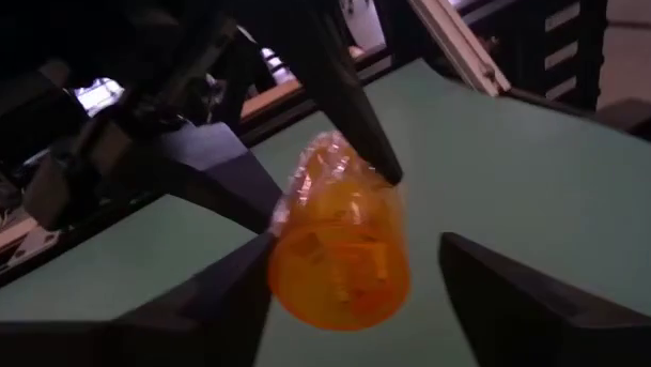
From the viewpoint of this photo, the point at (507, 150) is 21.6 cm away.
Between the point at (597, 186) and the point at (323, 44), the object deeper in the scene is the point at (597, 186).
Looking through the camera, the point at (610, 123) is about 19.2 cm away.
Of the point at (231, 354) and the point at (29, 227), the camera is farther from the point at (29, 227).
